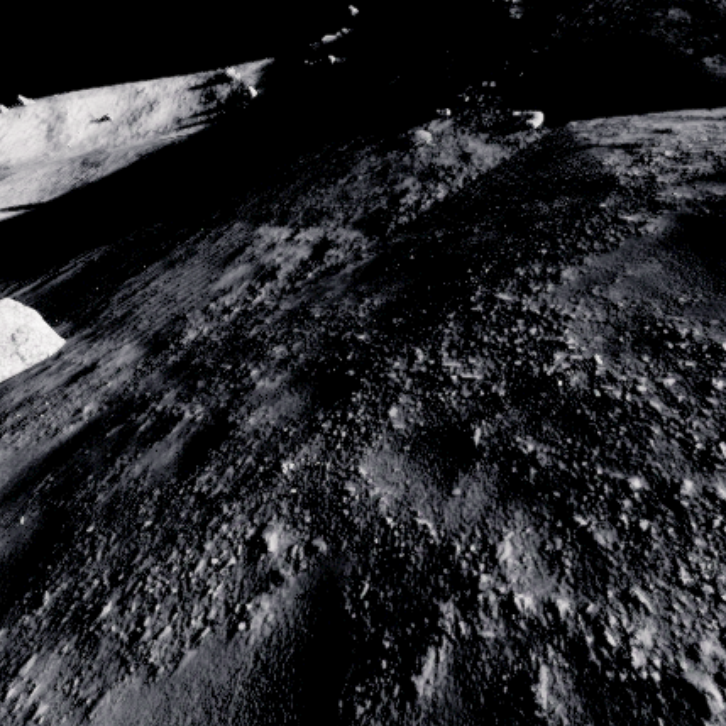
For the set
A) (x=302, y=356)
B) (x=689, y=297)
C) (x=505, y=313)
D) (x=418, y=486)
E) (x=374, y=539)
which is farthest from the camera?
(x=302, y=356)

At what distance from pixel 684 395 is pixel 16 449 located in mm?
5954

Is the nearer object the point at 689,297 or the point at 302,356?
the point at 689,297

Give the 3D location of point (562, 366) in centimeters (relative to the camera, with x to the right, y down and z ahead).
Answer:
(122, 1, 321)

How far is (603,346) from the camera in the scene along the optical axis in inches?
127

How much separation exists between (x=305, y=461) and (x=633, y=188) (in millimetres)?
4485

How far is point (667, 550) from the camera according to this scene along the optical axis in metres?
2.01

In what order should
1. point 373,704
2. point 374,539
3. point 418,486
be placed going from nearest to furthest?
point 373,704 → point 374,539 → point 418,486

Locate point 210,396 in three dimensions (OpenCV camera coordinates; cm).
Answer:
(-133, 28, 502)

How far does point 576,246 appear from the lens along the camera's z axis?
464cm

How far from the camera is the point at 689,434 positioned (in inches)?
95.1

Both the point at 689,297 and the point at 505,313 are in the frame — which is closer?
the point at 689,297

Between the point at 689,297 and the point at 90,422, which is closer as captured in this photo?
the point at 689,297

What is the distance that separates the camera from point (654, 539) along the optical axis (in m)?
2.07

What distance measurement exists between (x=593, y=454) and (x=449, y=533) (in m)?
0.78

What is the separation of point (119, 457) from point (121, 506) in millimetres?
882

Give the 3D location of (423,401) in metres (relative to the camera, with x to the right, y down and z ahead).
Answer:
(0.40, 0.24, 3.44)

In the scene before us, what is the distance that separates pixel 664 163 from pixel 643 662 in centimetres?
610

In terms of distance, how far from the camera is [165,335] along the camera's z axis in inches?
305

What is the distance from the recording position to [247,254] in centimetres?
998

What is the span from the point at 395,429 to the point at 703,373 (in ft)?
5.67

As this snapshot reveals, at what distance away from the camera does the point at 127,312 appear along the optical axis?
32.5 feet

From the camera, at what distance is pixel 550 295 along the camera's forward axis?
4028mm
